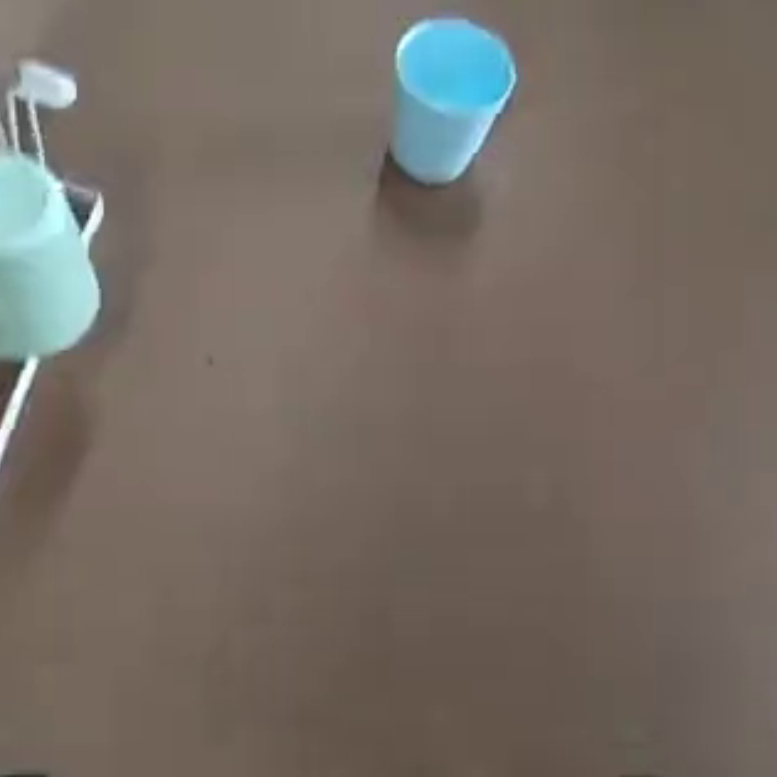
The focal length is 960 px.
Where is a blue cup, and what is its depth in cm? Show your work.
Position in the image: (452, 62)
Endpoints: (447, 182), (459, 20)
Span in pixels = √((459 - 447)² + (182 - 20)²) = 162 px
Physical span ≈ 10.3 cm
Depth = focal length × physical span / span in pixels = 960 × 10.3 / 162 = 61.0 cm
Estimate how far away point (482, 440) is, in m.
0.60
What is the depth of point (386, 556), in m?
0.57
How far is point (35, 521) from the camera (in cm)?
53.8
